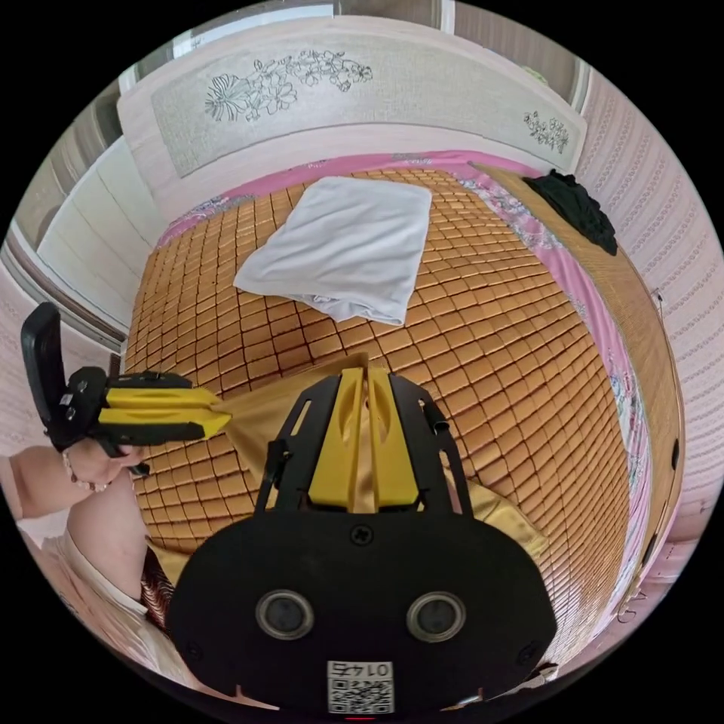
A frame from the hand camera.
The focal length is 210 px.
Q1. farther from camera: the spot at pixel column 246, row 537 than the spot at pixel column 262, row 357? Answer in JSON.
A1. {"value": false}

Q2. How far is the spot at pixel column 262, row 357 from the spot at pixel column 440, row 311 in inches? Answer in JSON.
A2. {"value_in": 9.5}

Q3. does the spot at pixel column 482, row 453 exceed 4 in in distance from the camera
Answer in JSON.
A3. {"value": true}

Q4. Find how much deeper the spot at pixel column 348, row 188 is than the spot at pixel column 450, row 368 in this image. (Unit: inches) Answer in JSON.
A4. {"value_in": 3.7}

